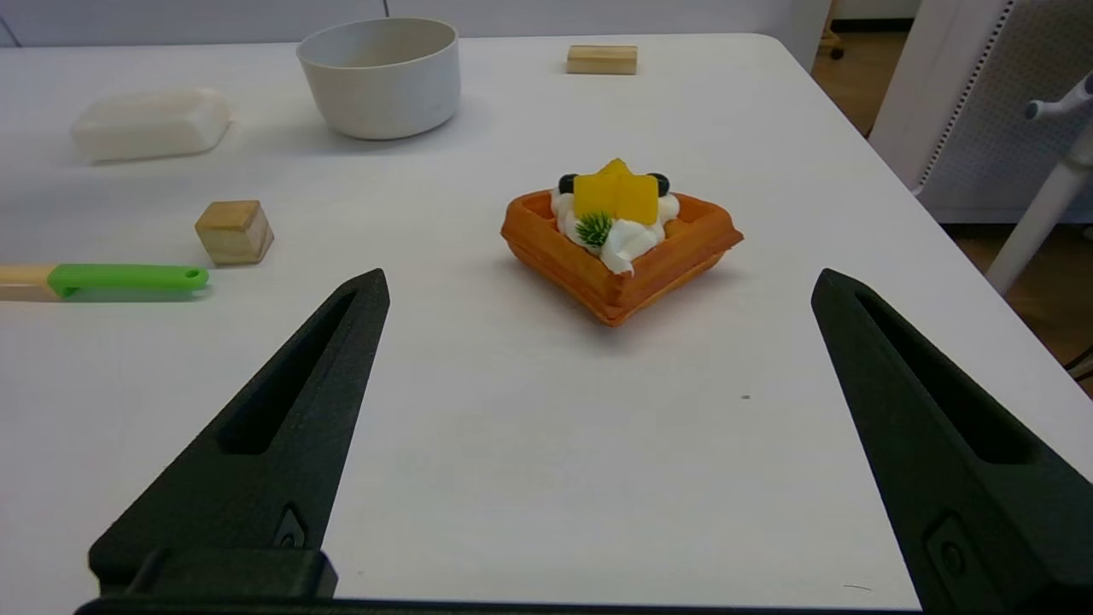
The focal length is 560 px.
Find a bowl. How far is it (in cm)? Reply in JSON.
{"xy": [379, 78], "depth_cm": 43.6}
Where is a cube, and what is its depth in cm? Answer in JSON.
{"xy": [235, 231], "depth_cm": 35.0}
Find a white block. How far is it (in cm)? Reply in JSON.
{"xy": [153, 123], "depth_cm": 45.5}
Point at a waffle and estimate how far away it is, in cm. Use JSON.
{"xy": [619, 238], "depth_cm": 29.9}
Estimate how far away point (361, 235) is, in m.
0.394
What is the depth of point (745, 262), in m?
0.368
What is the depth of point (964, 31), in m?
1.187
